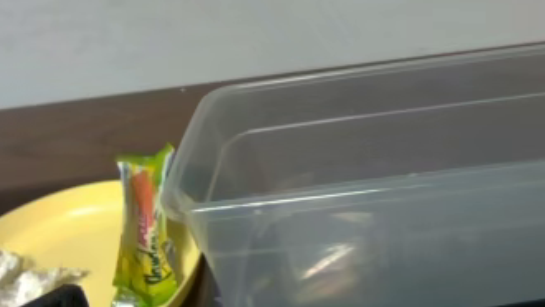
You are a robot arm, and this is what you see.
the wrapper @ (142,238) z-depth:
367 mm
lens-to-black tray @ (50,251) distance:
no black tray in this image
